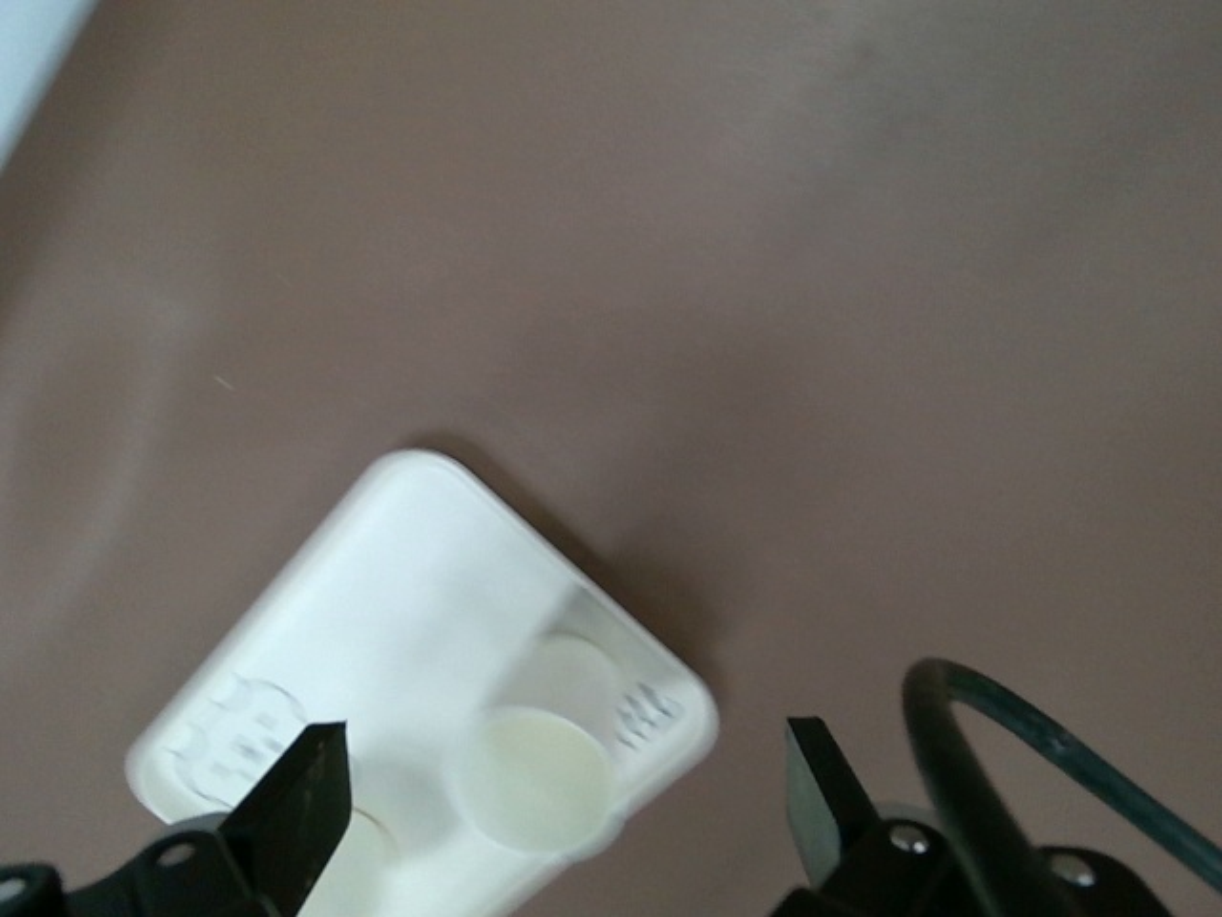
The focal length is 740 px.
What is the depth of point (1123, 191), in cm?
29.9
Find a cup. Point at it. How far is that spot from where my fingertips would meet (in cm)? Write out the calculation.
Where the fingertips would meet: pixel (566, 730), depth ≈ 16.4 cm
Cup: pixel (531, 768), depth ≈ 31.9 cm
Ahead = object depth - fingertip depth = 31.9 - 16.4 = 15.5 cm
Right of the fingertips ≈ -2.5 cm
Down from the fingertips ≈ 7.4 cm
Total distance = √(ahead² + right² + down²) = √(15.5² + (-2.5)² + 7.4²) = 17.4 cm
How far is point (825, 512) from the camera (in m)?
0.352
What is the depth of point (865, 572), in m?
0.357
